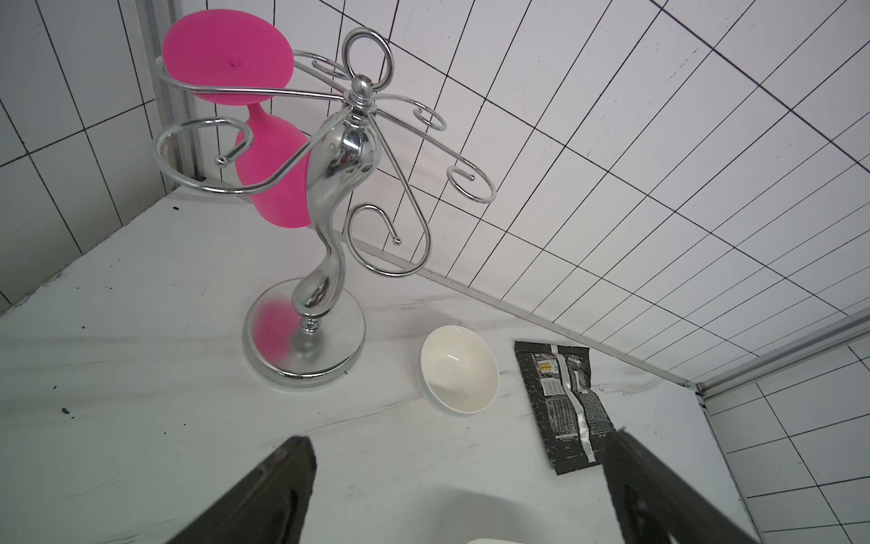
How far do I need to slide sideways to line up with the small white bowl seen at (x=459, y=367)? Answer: right 1.3 centimeters
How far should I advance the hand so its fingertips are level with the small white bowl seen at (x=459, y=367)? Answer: about 29.0 centimeters
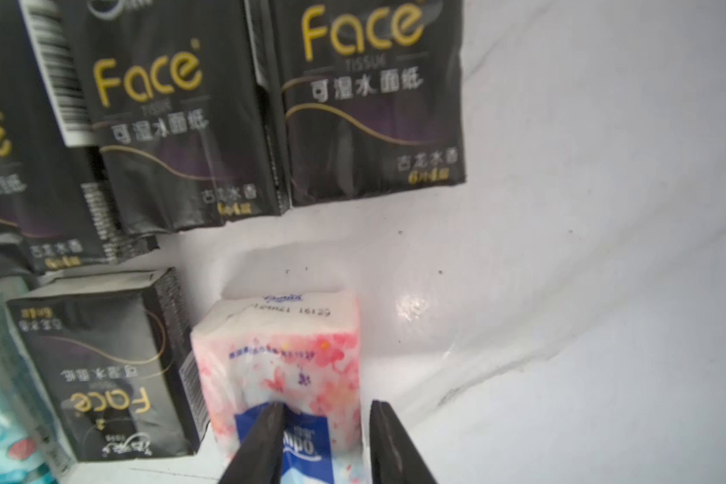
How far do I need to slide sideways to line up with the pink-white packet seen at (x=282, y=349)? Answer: left 1.4 centimeters
